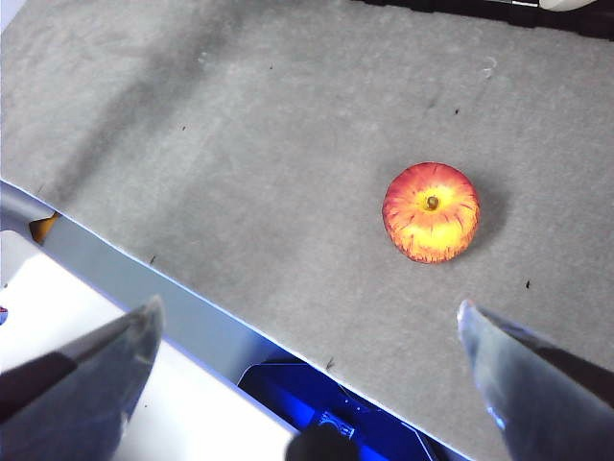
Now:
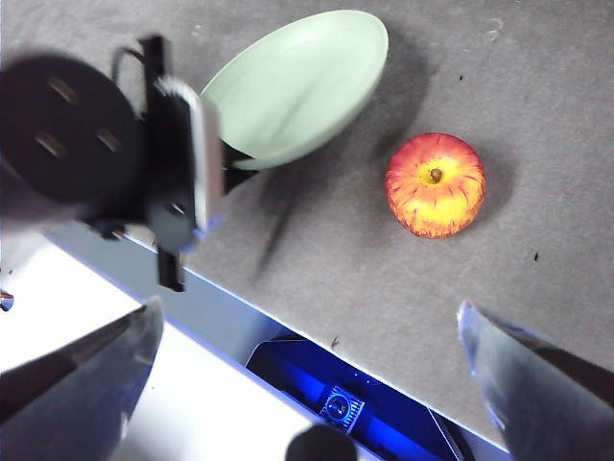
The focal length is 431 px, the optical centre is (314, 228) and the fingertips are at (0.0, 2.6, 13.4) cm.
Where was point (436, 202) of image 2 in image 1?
[433, 228]
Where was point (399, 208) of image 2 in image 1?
[397, 233]
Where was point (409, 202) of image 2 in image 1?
[406, 227]
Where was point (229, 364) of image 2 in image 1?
[224, 382]
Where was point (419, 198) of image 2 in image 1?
[416, 224]
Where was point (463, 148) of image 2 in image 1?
[459, 178]
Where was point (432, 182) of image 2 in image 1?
[428, 209]
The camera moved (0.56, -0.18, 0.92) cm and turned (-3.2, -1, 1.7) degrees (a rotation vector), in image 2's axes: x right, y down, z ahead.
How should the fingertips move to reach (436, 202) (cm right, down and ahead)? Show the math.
In image 1: (433, 228)
Lens distortion: small
Corrected for the turn = (433, 228) rotated by (3.2, 1, -1.7) degrees = (441, 200)
Shift in x = 441 - 436 = 5 px, too small to triangulate
Estimated depth ≈ 28.4 cm
Right of the camera = (x - centre x) × depth / focal length = (436 - 314) × 28.4 / 431 = 8.0 cm
Down from the camera = (y - centre y) × depth / focal length = (202 - 228) × 28.4 / 431 = -1.7 cm
From the fingertips = (right, down, depth) - fingertips = (8.0, -1.7, 28.4) - (0.0, 2.6, 13.4) = (8.0, -4.3, 15.0) cm
Between the fingers? no
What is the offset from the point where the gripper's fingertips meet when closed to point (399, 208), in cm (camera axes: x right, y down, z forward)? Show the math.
In image 1: (397, 233)
Lens distortion: small
Corrected for the turn = (397, 233) rotated by (3.2, 1, -1.7) degrees = (405, 206)
Shift in x = 405 - 399 = 6 px, too small to triangulate
Estimated depth ≈ 30.1 cm
Right of the camera = (x - centre x) × depth / focal length = (399 - 314) × 30.1 / 431 = 5.9 cm
Down from the camera = (y - centre y) × depth / focal length = (208 - 228) × 30.1 / 431 = -1.4 cm
From the fingertips = (right, down, depth) - fingertips = (5.9, -1.4, 30.1) - (0.0, 2.6, 13.4) = (5.9, -4.0, 16.7) cm
Between the fingers? no
